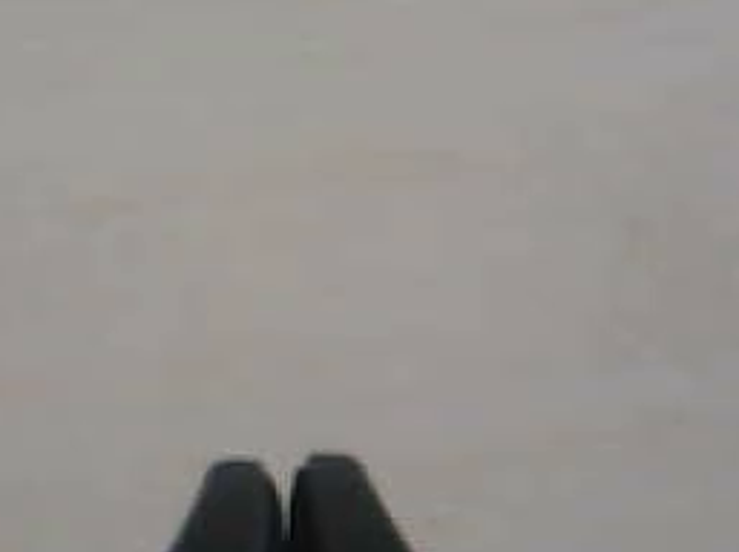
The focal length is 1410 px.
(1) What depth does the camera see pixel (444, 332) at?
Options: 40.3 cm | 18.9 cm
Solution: 40.3 cm
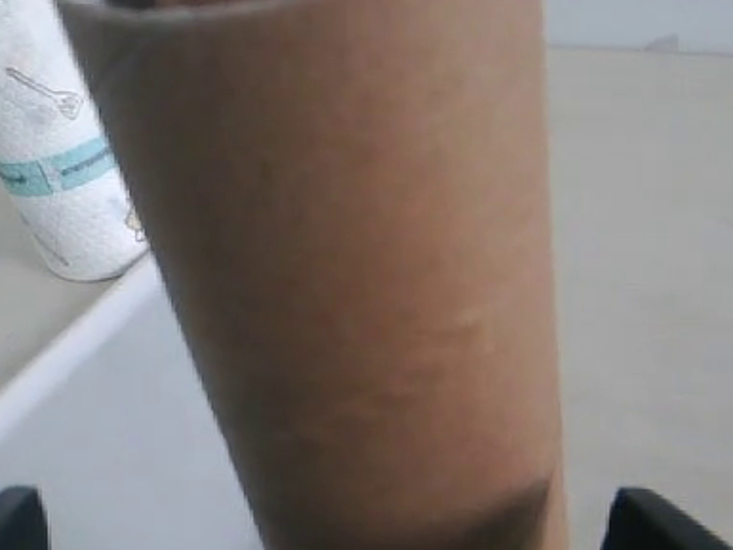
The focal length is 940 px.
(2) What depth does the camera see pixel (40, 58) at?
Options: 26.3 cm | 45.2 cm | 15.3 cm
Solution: 45.2 cm
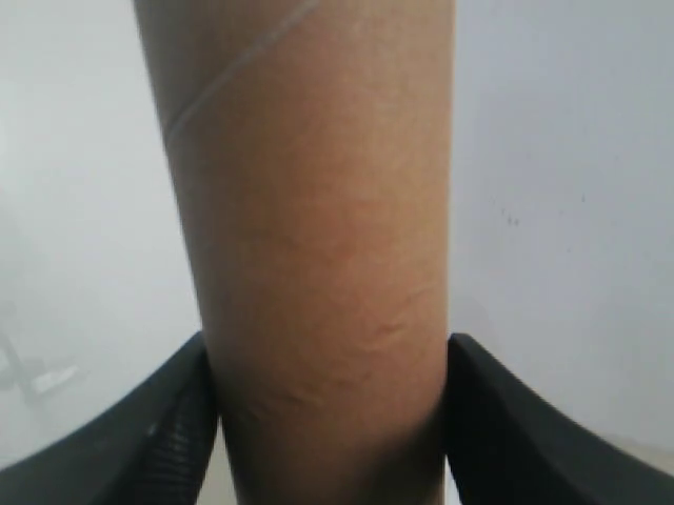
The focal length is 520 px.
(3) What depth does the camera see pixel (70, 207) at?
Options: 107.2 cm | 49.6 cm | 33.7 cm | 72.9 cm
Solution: 72.9 cm
